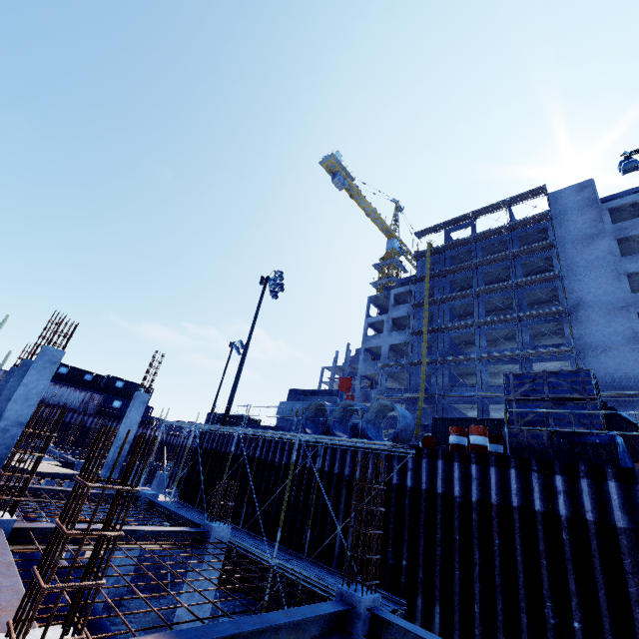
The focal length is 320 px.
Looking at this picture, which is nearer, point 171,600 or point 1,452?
point 1,452

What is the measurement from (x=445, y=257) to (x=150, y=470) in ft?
160

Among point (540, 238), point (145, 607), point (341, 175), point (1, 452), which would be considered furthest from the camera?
point (341, 175)

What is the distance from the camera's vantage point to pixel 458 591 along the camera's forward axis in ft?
27.1

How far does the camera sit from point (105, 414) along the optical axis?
1516 inches

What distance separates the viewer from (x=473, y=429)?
1032cm

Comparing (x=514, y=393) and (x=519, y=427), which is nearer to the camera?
(x=519, y=427)

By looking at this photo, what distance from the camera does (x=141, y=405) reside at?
1705 cm

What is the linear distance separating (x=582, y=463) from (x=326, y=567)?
832cm

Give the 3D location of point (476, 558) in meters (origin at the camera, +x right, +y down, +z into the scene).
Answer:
(4.10, 6.23, 8.33)

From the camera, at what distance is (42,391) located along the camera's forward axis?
34.3 ft

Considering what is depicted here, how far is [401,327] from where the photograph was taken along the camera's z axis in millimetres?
47906

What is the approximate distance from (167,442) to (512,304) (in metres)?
48.3

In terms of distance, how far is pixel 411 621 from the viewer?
876 cm

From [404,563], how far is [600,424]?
6.70m

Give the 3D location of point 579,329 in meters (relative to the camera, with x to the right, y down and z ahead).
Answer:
(23.99, 0.97, 29.47)

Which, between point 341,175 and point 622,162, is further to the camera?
point 341,175

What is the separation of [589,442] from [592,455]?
1.07 ft

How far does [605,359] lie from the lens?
89.6ft

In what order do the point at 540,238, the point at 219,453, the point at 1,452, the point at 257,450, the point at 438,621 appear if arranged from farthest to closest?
the point at 540,238, the point at 219,453, the point at 257,450, the point at 1,452, the point at 438,621

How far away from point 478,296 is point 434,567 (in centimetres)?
3363

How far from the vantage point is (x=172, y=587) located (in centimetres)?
1305

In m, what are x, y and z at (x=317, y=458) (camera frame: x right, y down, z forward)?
(-0.10, 5.76, 13.20)
